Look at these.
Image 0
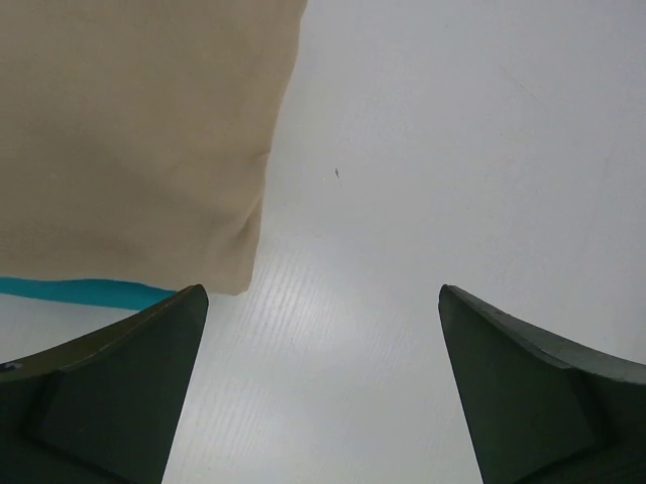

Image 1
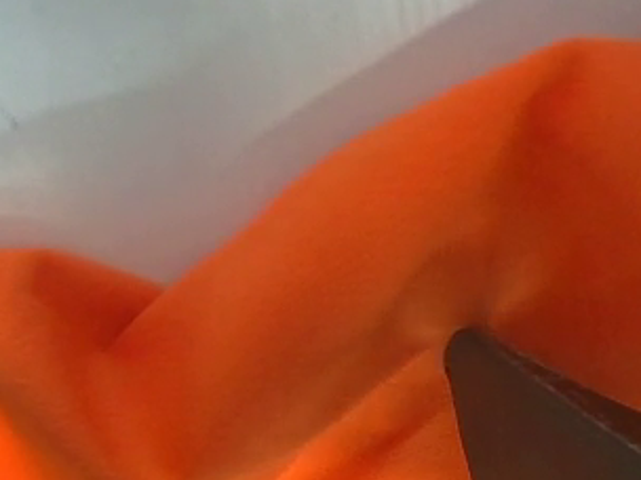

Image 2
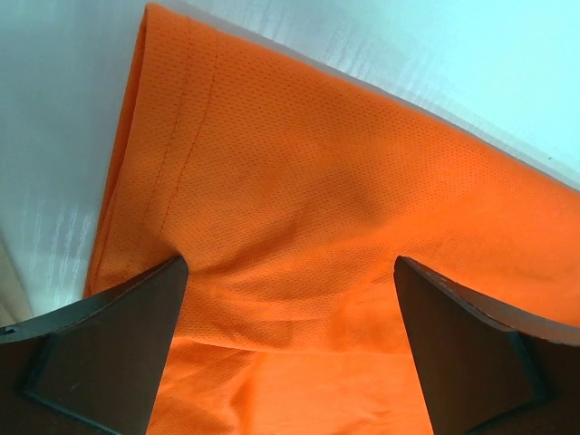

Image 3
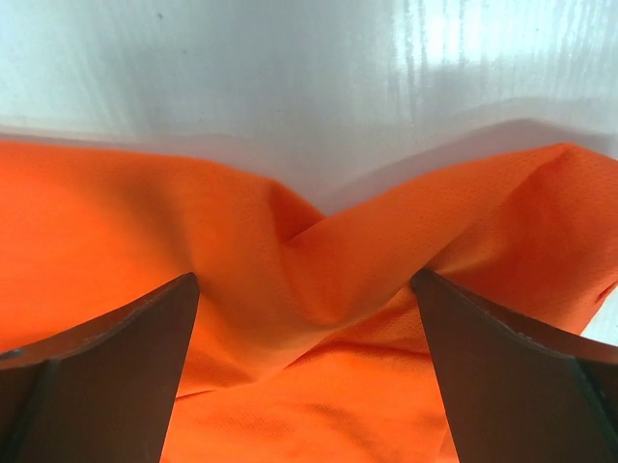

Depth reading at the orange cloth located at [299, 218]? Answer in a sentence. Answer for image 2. That's 14.5cm.
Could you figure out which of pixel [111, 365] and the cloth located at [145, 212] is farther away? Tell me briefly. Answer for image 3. the cloth located at [145, 212]
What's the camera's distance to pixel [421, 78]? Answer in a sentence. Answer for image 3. I'd estimate 11.1cm.
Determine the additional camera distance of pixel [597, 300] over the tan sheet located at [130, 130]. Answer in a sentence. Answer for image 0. Pixel [597, 300] sits 23.2cm further back.
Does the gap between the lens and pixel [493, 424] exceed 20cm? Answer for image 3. No
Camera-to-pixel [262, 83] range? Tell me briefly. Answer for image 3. 11.5cm, roughly.
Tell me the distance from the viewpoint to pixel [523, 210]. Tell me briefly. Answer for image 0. 39.1cm from the camera.
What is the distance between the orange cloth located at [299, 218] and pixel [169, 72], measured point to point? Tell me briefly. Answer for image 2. Looks like 7.1cm.
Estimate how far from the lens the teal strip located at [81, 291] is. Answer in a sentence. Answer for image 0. The depth is 22.6cm.
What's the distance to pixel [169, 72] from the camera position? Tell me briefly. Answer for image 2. 10.4cm from the camera.
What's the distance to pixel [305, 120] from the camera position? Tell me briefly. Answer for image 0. 29.7cm, roughly.
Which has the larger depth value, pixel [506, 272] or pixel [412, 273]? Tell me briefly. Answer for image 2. pixel [506, 272]
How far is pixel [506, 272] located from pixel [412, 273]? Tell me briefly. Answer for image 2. 11.2cm or so.
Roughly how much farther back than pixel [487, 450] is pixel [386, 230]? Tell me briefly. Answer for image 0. Something like 22.0cm.
